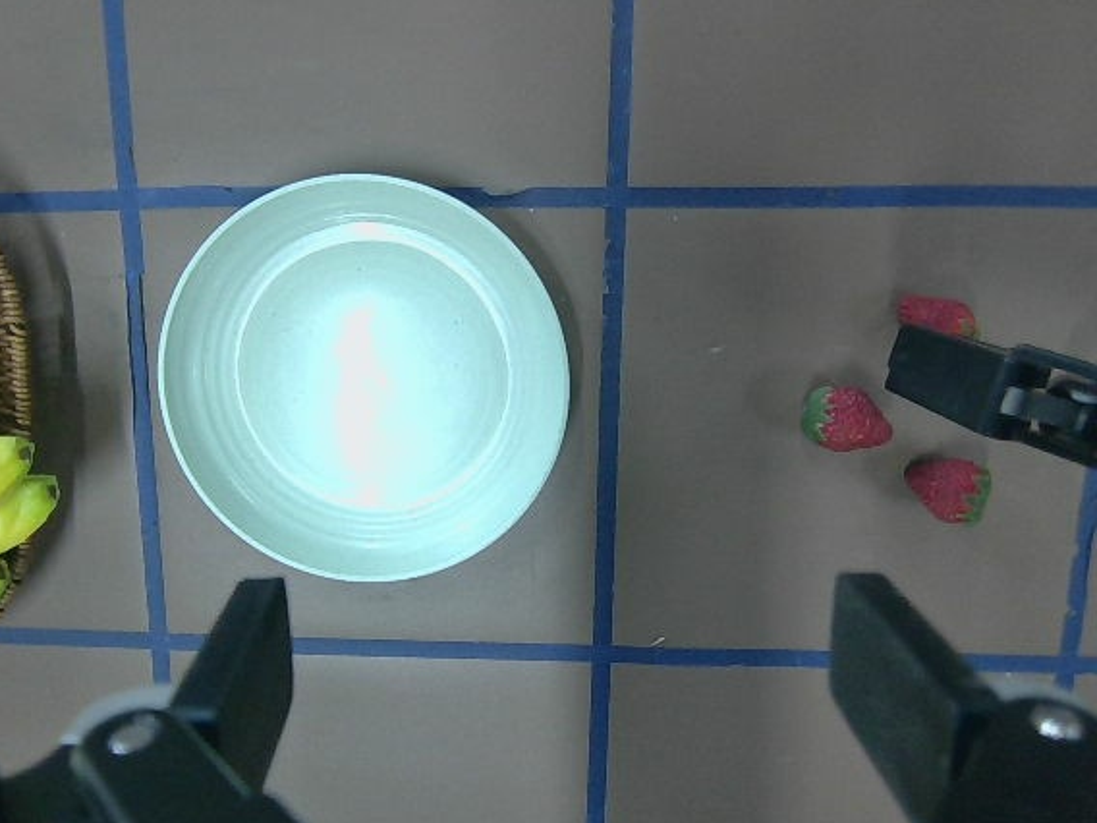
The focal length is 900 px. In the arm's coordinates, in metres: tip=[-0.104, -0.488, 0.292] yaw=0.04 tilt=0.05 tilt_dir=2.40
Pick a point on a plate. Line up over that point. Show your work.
Plate: at (365, 364)
Where the gripper would land: (553, 359)
Error right in the image: about -0.091 m
Error up in the image: about -0.002 m
Image right, in the arm's axes = (cos(yaw), sin(yaw)) = (cos(0.04), sin(0.04)) = (0.999, 0.040)
Image up, in the arm's axes = (-sin(yaw), cos(yaw)) = (-0.040, 0.999)
Move = error right * image right + error up * image up = -0.091 * (0.999, 0.040) + (-0.002) * (-0.040, 0.999) = (-0.091, -0.006) m
New position = tip + move = (-0.104, -0.488) + (-0.091, -0.006) = (-0.195, -0.494) m
Distance to move = sqrt((-0.091)^2 + (-0.006)^2) = 0.091 m
Lined up to begin with (within 0.02 m)? 0.091 >= 0.02, so no
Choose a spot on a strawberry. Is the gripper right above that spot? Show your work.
Strawberry: at (841, 418)
Where the gripper would land: (553, 359)
Error right in the image: about 0.131 m
Error up in the image: about -0.027 m
Image right, in the arm's axes = (cos(yaw), sin(yaw)) = (cos(0.04), sin(0.04)) = (0.999, 0.040)
Image up, in the arm's axes = (-sin(yaw), cos(yaw)) = (-0.040, 0.999)
Move = error right * image right + error up * image up = 0.131 * (0.999, 0.040) + (-0.027) * (-0.040, 0.999) = (0.132, -0.022) m
New position = tip + move = (-0.104, -0.488) + (0.132, -0.022) = (0.028, -0.510) m
Distance to move = sqrt(0.132^2 + (-0.022)^2) = 0.134 m
Lined up (within 0.02 m)? 0.134 >= 0.02, so no
